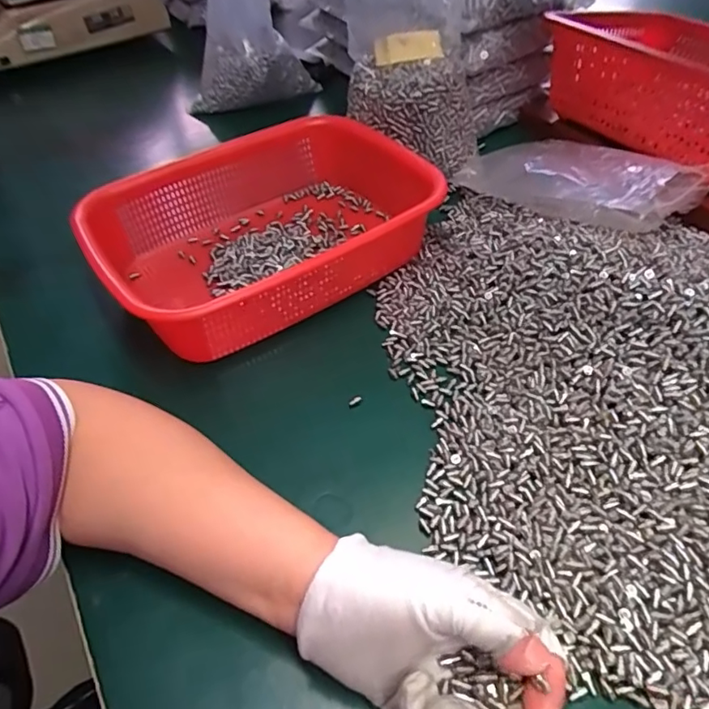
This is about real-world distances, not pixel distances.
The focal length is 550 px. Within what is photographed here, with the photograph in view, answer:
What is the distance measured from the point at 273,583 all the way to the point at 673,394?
26.5cm

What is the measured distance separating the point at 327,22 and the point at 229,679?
0.78 metres

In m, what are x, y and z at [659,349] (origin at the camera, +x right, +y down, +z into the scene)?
(0.201, -0.003, 0.360)

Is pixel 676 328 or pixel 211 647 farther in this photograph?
pixel 676 328

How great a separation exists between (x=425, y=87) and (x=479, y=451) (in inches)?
13.50

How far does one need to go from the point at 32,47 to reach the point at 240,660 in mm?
867

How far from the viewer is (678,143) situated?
52.3cm

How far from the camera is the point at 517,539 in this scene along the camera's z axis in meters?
0.32

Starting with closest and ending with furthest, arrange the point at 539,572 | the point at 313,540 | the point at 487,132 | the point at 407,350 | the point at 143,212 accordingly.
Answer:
the point at 313,540 < the point at 539,572 < the point at 407,350 < the point at 143,212 < the point at 487,132

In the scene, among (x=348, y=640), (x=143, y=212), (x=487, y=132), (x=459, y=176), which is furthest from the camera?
(x=487, y=132)

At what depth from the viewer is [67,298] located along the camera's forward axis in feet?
1.63

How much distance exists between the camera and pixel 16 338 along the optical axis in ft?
1.62

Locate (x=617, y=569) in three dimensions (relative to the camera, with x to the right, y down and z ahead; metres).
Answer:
(0.143, 0.117, 0.298)

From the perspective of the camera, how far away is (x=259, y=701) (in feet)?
0.91

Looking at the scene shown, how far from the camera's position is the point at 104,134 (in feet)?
2.82

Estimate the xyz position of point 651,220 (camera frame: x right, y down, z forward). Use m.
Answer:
(0.258, -0.116, 0.475)

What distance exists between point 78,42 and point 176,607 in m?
0.86

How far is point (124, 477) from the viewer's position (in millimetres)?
292

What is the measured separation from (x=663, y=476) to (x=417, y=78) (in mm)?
397

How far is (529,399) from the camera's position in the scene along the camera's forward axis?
37.9cm

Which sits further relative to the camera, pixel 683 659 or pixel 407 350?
pixel 407 350

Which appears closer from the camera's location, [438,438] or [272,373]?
[438,438]

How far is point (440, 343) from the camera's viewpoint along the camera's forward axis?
43.0 cm
